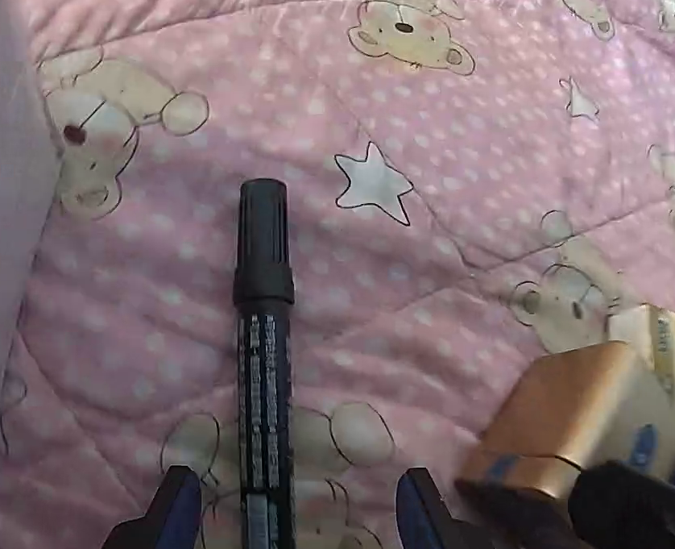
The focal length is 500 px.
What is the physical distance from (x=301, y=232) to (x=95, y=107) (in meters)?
0.073

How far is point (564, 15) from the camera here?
0.214 metres

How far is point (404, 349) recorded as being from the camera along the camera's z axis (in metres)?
0.141

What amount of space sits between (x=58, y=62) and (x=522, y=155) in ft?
0.547

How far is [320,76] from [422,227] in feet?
0.201

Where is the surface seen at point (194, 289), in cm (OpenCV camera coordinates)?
(-3.7, 0.3, 12.6)

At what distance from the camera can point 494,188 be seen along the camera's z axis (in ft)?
0.557

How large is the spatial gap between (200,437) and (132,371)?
2.4 cm

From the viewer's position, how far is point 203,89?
0.467 ft

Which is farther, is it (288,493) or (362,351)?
(362,351)

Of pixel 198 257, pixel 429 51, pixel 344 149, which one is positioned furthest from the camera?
pixel 429 51

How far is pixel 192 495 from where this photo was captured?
10.2 cm

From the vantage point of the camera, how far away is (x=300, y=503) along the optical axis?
12.0 centimetres

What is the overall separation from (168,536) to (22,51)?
9.7 cm

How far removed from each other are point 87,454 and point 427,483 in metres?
0.084

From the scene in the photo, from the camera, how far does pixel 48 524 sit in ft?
0.316

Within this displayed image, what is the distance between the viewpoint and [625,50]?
0.225 meters

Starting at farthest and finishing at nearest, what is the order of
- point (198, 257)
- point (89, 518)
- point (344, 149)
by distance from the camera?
point (344, 149) > point (198, 257) > point (89, 518)

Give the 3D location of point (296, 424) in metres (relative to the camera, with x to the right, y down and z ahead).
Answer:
(-0.011, 0.039, 0.125)

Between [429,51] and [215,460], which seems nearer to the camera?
[215,460]

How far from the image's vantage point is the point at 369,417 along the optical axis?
0.433ft

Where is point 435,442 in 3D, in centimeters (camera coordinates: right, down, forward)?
(2.9, 4.8, 13.7)

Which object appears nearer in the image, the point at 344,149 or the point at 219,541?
the point at 219,541
